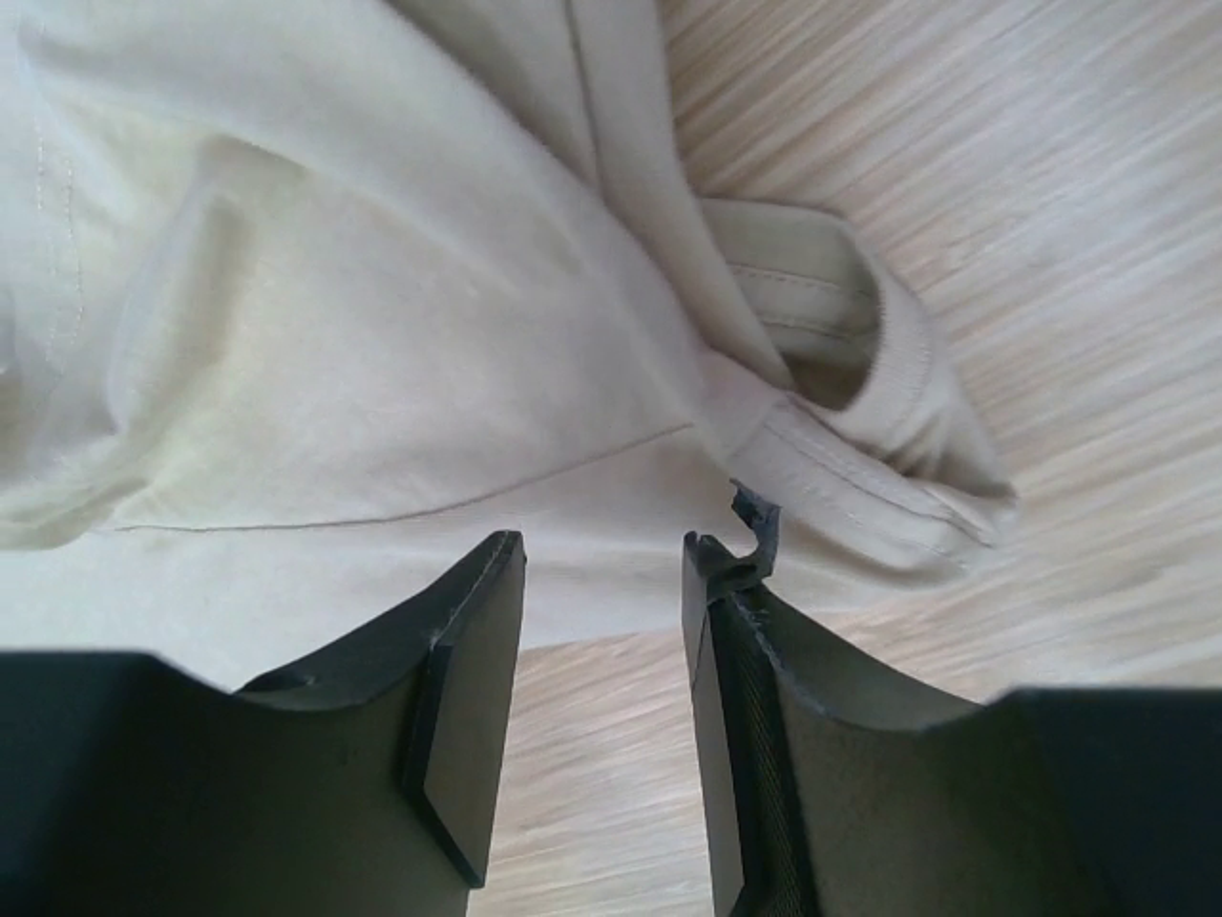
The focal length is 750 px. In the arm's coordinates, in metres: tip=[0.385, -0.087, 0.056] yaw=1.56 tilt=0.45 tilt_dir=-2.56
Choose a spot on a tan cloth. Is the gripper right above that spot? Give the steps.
Tan cloth: pixel (375, 287)
Where the gripper would land: (635, 475)
Gap right in the picture ≈ -0.063 m
Gap up in the picture ≈ 0.038 m
Picture right, in the arm's axes = (cos(yaw), sin(yaw)) = (cos(1.56), sin(1.56)) = (0.011, 1.000)
Picture up, in the arm's axes = (-sin(yaw), cos(yaw)) = (-1.000, 0.011)
Move = gap right × picture right + gap up × picture up = -0.063 × (0.011, 1.000) + 0.038 × (-1.000, 0.011) = (-0.039, -0.063) m
New position = tip + move = (0.385, -0.087) + (-0.039, -0.063) = (0.346, -0.150) m
Length of the move = √((-0.039)² + (-0.063)²) = 0.074 m
Lined up (within 0.02 m)? 0.074 ≥ 0.02, so no
